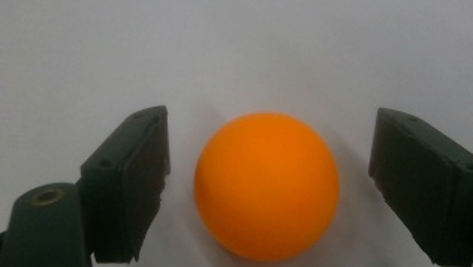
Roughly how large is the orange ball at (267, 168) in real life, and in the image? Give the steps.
Real span: about 4.0 cm
Endpoints: (267, 113), (267, 260)
Span in the image = 260 - 113 = 147 px
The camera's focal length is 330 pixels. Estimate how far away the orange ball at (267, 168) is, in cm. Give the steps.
Depth = focal length * real span / span in the image = 330 * 4.0 / 147 = 9.0 cm
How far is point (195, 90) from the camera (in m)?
0.13
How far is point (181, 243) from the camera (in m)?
0.11
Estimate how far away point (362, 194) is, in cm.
11.3
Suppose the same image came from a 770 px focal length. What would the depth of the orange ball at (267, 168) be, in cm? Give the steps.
Depth = focal length * real span / span in the image = 770 * 4.0 / 147 = 21.0 cm
